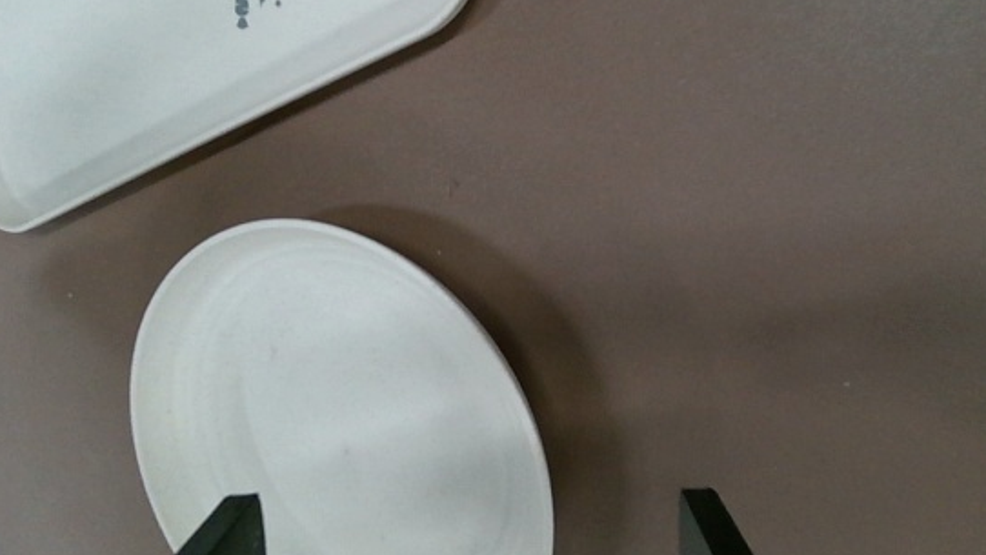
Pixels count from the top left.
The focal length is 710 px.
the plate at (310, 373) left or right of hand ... Left.
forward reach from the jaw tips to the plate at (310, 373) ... 128 mm.
